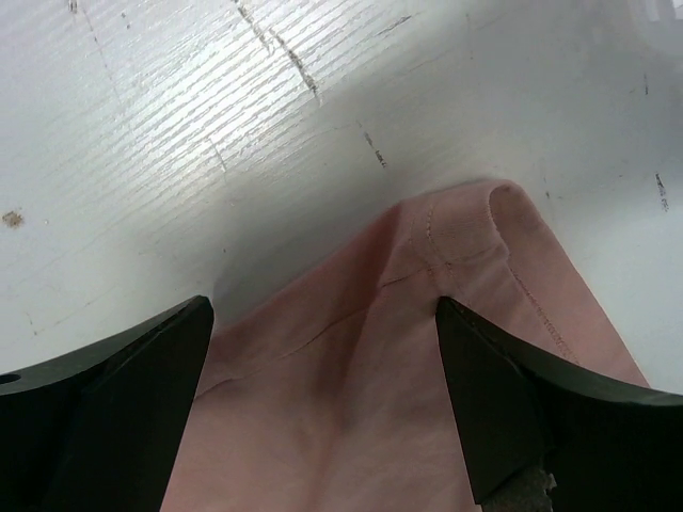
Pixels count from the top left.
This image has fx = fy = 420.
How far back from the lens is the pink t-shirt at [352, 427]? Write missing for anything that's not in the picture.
17.7 cm.
